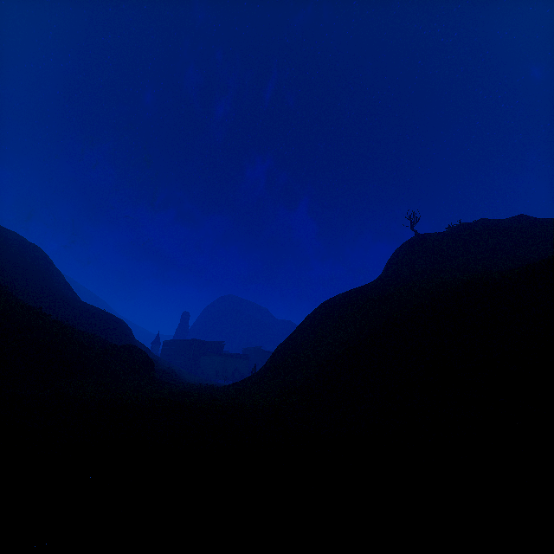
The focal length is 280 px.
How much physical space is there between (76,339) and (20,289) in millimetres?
23384

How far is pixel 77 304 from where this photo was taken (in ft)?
143

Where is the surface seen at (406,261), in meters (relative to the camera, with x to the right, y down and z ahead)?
(15.65, -1.83, 33.50)

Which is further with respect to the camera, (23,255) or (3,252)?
(23,255)

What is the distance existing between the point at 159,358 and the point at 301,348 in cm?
4833

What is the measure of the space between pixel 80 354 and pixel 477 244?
3728cm

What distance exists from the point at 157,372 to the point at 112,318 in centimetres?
1732

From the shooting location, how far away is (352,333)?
19.5 m

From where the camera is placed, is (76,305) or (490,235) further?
(76,305)

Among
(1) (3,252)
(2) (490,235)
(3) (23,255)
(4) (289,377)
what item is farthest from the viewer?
(3) (23,255)

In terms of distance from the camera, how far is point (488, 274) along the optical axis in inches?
678

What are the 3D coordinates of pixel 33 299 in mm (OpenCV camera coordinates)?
(-30569, 2769, 34750)

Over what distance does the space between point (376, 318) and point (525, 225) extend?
25497mm

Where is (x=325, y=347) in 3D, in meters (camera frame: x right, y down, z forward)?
(3.80, 5.49, 21.55)

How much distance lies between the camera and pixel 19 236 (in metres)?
52.2

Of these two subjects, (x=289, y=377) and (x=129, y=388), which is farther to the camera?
(x=289, y=377)

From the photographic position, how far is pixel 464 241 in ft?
103

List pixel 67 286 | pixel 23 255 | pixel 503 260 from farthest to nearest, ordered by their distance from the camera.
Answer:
pixel 67 286
pixel 23 255
pixel 503 260

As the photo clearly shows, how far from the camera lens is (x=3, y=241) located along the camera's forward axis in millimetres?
45781

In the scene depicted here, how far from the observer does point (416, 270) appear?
30.2 metres

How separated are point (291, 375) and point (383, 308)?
27.5ft

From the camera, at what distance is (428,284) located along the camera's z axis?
67.8 feet

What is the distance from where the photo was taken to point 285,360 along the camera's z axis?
2495 cm
